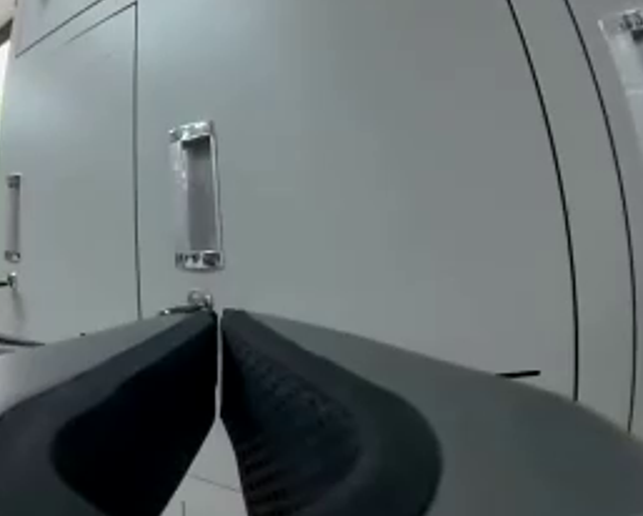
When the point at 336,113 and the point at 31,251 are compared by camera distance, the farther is the point at 31,251.
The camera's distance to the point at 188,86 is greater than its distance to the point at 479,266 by 48 millimetres.
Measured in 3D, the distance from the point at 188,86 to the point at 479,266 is 234 millimetres.
